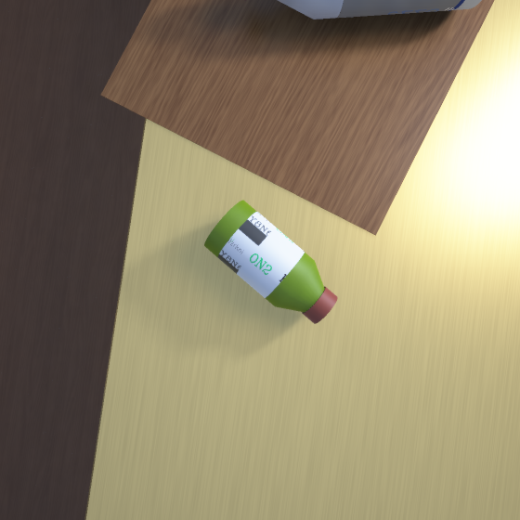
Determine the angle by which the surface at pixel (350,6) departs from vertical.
3 degrees
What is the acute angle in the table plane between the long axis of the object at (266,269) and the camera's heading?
46 degrees
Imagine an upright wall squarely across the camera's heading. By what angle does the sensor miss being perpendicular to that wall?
2 degrees
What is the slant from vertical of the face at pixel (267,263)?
85 degrees
